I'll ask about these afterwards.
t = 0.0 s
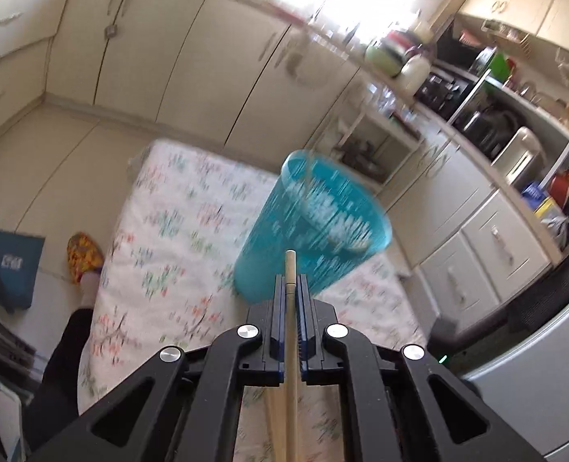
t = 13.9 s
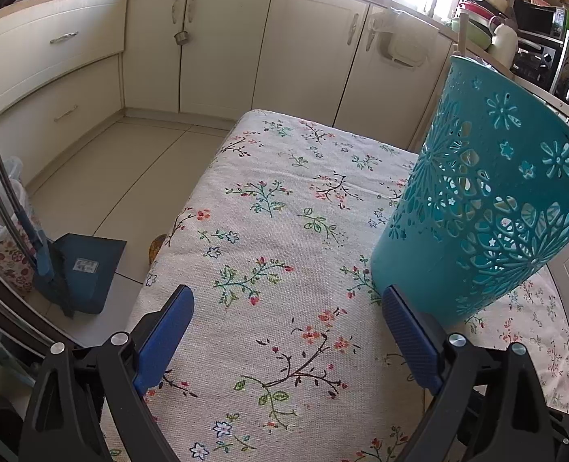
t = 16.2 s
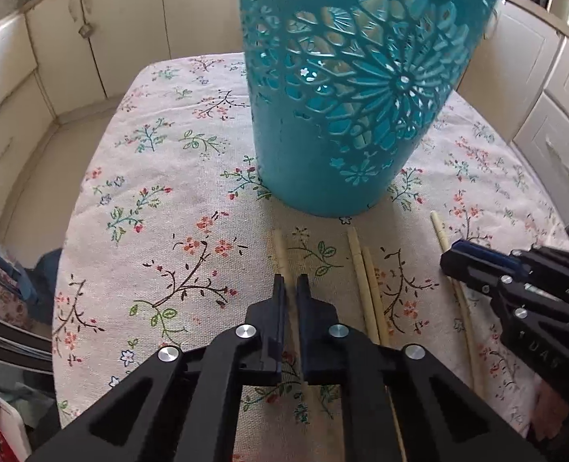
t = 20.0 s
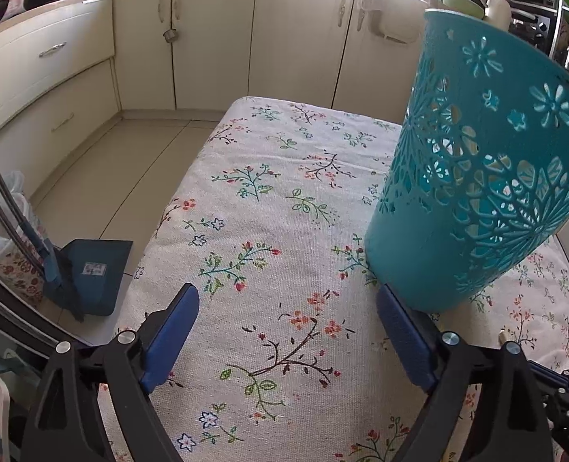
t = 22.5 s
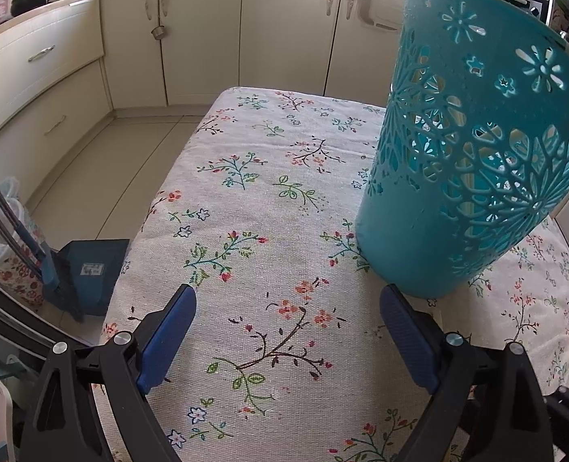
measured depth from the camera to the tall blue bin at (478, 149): 64mm
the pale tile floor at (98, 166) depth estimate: 815mm
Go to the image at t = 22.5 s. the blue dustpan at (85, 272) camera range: 523mm
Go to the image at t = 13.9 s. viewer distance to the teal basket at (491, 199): 79mm
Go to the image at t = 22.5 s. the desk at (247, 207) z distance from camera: 174mm
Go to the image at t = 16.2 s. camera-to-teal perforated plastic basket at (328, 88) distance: 78mm
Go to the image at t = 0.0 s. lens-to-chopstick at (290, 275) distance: 132mm
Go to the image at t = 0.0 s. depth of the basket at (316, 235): 193mm
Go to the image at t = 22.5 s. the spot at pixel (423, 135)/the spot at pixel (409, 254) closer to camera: the spot at pixel (423, 135)
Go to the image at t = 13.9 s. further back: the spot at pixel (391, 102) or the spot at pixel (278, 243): the spot at pixel (391, 102)
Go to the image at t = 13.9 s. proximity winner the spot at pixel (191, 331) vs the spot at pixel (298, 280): the spot at pixel (191, 331)
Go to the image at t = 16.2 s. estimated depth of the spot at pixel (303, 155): 115mm
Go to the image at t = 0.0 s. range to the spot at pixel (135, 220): 268mm
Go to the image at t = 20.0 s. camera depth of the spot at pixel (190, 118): 1073mm
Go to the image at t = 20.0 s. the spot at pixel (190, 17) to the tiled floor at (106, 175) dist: 732mm
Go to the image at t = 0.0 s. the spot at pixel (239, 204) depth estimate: 391mm
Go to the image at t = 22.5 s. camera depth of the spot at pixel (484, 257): 94mm
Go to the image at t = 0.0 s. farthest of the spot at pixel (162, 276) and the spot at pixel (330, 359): the spot at pixel (162, 276)
